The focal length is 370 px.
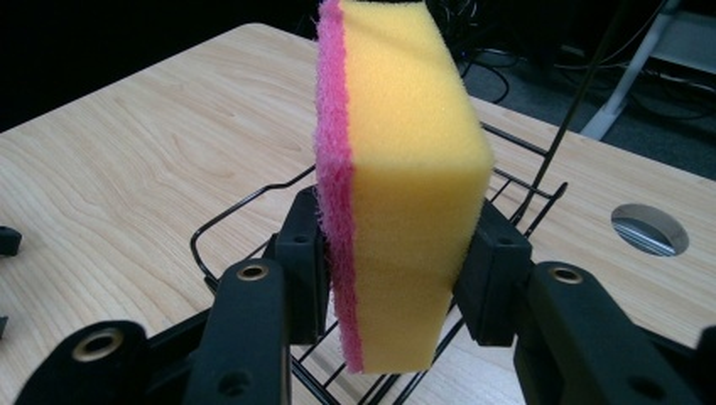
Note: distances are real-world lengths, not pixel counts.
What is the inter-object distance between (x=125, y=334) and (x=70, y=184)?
352mm

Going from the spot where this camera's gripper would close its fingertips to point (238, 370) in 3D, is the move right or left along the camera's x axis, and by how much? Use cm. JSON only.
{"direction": "left", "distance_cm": 2.4}

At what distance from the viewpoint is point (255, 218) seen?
0.29 meters

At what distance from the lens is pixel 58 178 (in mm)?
333

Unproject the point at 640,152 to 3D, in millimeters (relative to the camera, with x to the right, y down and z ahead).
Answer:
(1020, -178, 1310)

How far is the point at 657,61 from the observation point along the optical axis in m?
1.55

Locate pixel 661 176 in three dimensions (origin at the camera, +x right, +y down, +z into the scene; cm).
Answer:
(25.6, -2.2, 30.7)

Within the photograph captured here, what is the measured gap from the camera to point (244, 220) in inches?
11.46

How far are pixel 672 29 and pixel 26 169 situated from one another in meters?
1.64

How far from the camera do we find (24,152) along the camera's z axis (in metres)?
0.36

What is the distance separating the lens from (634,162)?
31.8 centimetres

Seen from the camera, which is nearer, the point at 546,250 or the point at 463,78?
the point at 546,250

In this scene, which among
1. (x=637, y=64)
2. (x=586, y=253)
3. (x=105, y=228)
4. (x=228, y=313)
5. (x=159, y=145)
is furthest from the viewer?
(x=637, y=64)

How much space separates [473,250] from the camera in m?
0.07

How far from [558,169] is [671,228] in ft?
0.29

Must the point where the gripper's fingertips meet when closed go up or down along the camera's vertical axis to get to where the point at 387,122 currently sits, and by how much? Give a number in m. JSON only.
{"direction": "up", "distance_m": 0.018}

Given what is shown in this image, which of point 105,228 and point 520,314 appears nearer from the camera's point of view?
point 520,314

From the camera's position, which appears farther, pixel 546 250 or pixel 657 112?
pixel 657 112

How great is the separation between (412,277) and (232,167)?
0.956 ft

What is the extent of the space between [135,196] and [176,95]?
161mm

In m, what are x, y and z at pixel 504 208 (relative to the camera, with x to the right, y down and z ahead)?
(0.116, 0.005, 0.289)

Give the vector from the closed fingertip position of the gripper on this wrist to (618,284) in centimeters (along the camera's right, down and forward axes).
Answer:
(16.5, 4.8, 12.9)

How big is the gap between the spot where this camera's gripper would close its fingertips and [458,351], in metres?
0.14

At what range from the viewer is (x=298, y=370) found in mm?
170

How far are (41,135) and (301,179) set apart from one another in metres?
0.29

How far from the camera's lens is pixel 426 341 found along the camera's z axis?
0.319 feet

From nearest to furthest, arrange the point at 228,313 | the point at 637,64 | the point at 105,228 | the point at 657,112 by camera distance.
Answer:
the point at 228,313, the point at 105,228, the point at 637,64, the point at 657,112
